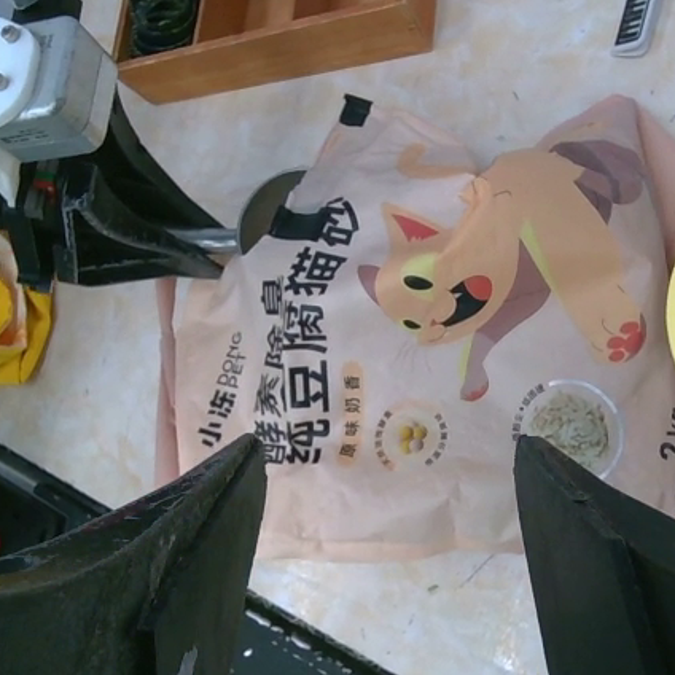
Camera view: the brown wooden compartment tray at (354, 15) left or right of the gripper? Tell me briefly.

My answer: left.

Am I to the right of the pink pouch, meaning I should slide left? (yes/no)

No.

The pink pouch — depth? Tell me briefly.

11.4 in from the camera.

How much reach is still needed along the approach axis to get level with the brown wooden compartment tray? Answer in a sentence.

That'd be 14.0 in.

